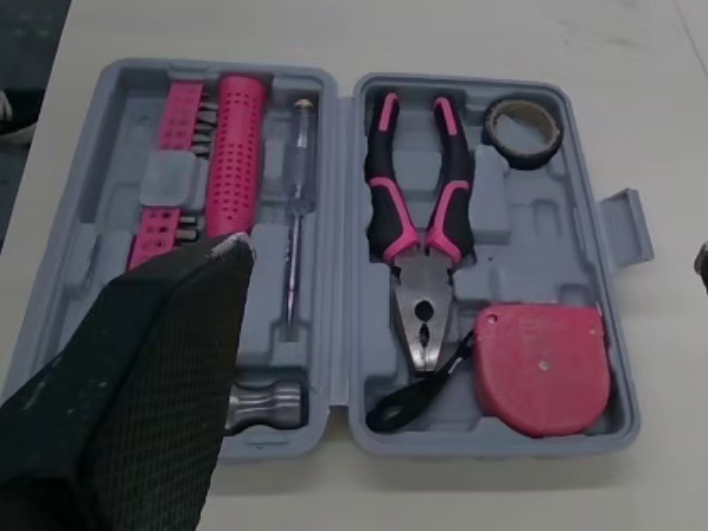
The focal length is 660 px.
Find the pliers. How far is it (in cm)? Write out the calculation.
Pixel: (423, 265)
Edges: (368, 233), (471, 233)
Span in the image = 471 - 368 = 103 px
True span: about 4.8 cm
Depth = focal length * true span / span in the image = 660 * 4.8 / 103 = 30.8 cm
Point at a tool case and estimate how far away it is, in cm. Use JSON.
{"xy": [552, 245], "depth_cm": 31.7}
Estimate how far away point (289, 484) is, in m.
0.251
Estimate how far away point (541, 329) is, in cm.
28.2
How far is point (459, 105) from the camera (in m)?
0.361
